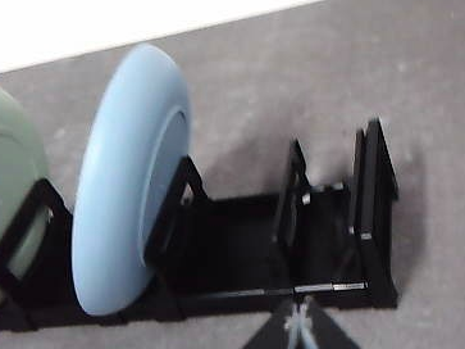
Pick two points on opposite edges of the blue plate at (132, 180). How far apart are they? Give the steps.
True span ≈ 18.3 cm
Edges: (88, 313), (166, 53)
Span in pixels = √((166 - 88)² + (313 - 53)²) = 271 px
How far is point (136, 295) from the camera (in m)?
0.42
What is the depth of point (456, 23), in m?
0.63
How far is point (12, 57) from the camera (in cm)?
89.5
